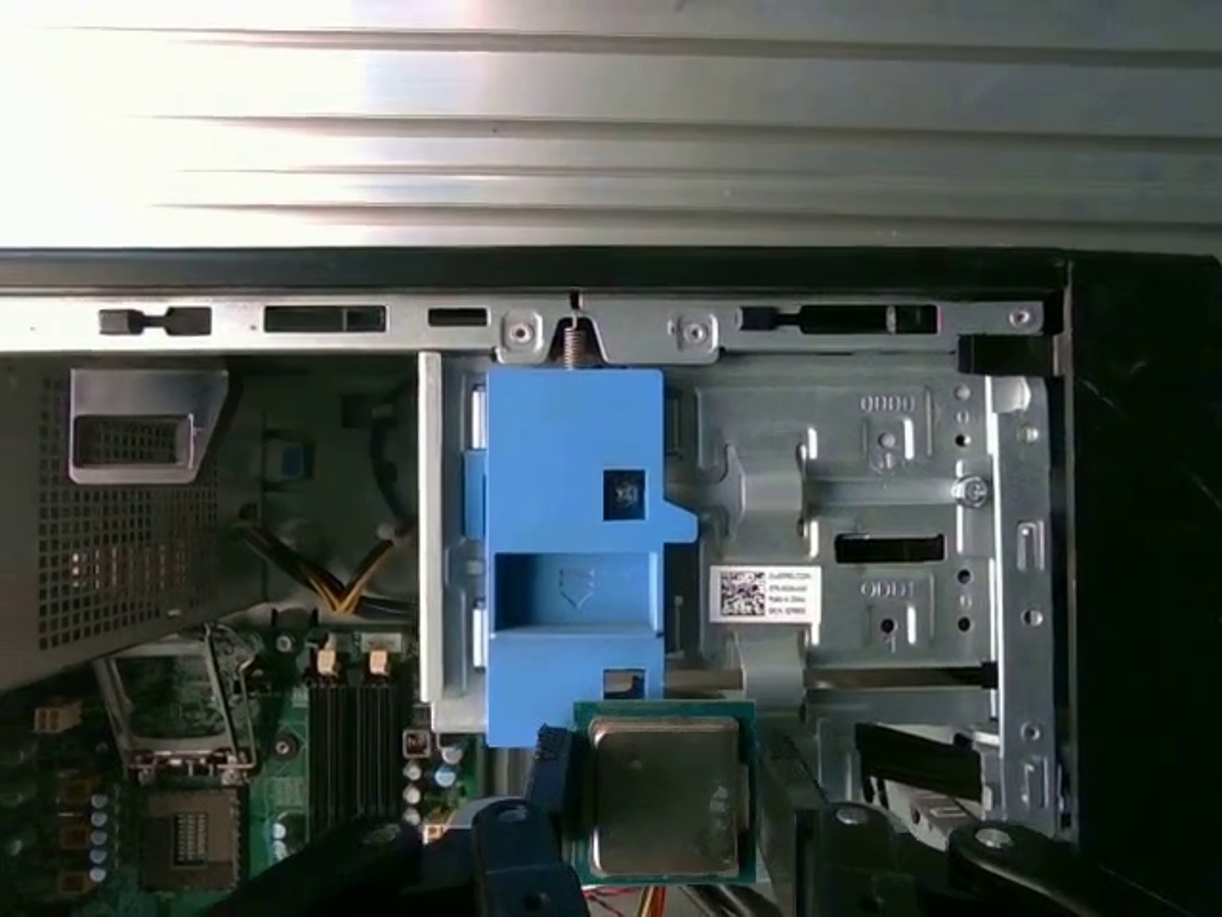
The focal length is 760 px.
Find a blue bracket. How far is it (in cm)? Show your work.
Location: (579, 526)
Edges: (487, 559), (694, 539)
Size in the image = √((694 − 487)² + (559 − 539)²) = 208 px
True size ≈ 4.5 cm
Depth = focal length × true size ÷ size in the image = 760 × 4.5 ÷ 208 = 16.4 cm
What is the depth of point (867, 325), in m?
0.171
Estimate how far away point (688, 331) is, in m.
0.169
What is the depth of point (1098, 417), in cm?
16.4
